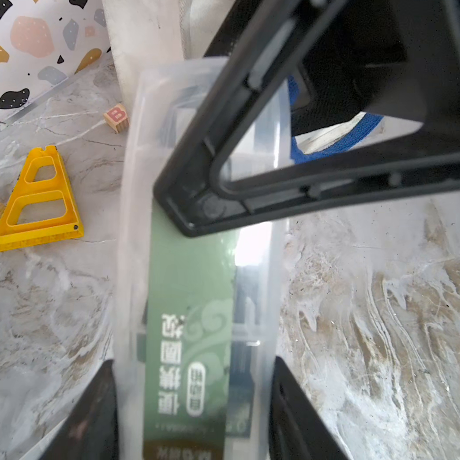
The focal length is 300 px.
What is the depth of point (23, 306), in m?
0.304
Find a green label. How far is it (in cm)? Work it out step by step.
Pixel: (191, 264)
Endpoints: (147, 330), (231, 335)
Span in the image = sqrt((231 - 147)^2 + (335 - 330)^2) = 84 px
True span ≈ 2.0 cm
Distance = focal length * true span / span in the image = 300 * 2.0 / 84 = 7.1 cm
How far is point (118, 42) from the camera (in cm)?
28.3
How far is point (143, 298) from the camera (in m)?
0.073
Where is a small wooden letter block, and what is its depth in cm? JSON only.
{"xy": [115, 117], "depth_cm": 40.6}
